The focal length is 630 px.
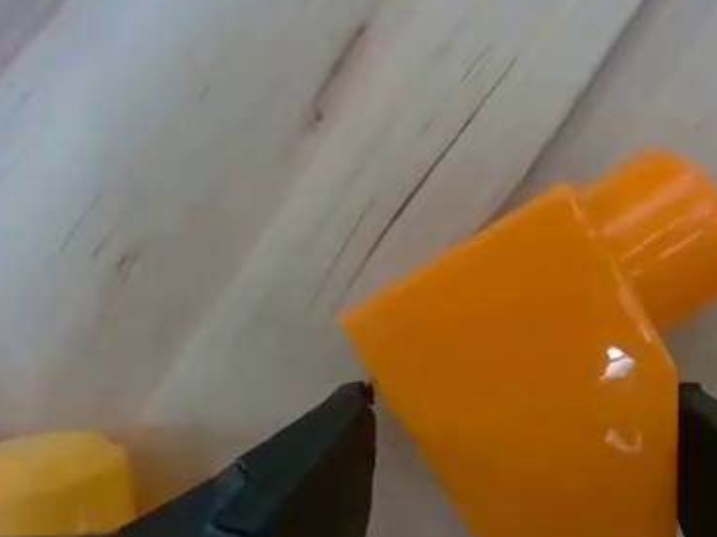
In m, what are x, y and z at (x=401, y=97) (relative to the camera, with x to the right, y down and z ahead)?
(0.008, -0.031, 0.117)

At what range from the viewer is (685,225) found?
8.7 cm

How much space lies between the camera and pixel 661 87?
10.9cm

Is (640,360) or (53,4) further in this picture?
(53,4)

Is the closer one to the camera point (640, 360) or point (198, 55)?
point (640, 360)

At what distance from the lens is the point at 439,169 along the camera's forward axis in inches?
4.56

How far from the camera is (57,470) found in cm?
10.6

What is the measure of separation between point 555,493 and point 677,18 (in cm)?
8.7

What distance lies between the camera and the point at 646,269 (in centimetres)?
8.8

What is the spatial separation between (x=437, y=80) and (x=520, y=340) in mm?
55

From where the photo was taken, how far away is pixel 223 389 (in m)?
0.123

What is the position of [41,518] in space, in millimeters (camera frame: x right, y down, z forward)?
(-48, 39, 104)

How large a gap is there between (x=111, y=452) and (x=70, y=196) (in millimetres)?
48

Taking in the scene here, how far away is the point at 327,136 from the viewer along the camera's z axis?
0.119 m

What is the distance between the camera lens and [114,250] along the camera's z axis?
0.126 m

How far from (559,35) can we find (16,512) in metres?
0.120
